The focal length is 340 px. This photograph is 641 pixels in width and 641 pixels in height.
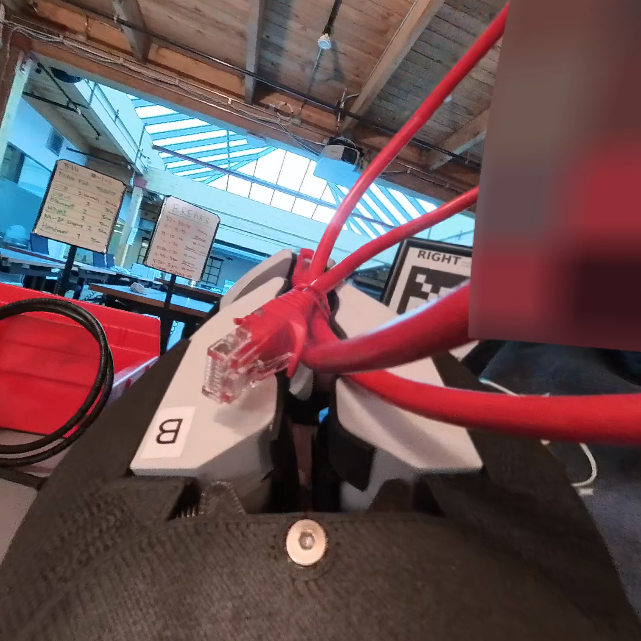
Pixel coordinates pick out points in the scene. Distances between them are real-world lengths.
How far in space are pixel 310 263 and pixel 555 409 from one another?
9.6 cm

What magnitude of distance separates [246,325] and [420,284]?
73.9cm

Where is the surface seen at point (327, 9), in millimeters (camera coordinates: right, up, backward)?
(63, 2663, -2804)

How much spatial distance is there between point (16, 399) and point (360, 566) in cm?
36.5

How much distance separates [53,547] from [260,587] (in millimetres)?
34

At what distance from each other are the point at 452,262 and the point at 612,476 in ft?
2.136

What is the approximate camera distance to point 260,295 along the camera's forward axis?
0.114 metres

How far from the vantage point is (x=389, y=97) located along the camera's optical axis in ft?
11.887

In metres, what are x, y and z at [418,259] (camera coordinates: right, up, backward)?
(0.226, 0.144, -0.791)

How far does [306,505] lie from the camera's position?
16.8 centimetres

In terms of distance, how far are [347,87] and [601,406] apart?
176.87 inches

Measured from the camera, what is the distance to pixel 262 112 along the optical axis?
4.077m

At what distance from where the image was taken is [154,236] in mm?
1443

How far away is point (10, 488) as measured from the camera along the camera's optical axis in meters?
0.228

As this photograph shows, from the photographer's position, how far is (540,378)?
236 millimetres

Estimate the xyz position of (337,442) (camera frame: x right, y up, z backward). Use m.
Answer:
(0.003, -0.025, -0.073)

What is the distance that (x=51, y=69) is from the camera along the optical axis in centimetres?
386.1

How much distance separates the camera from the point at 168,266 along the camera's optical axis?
4.841 feet
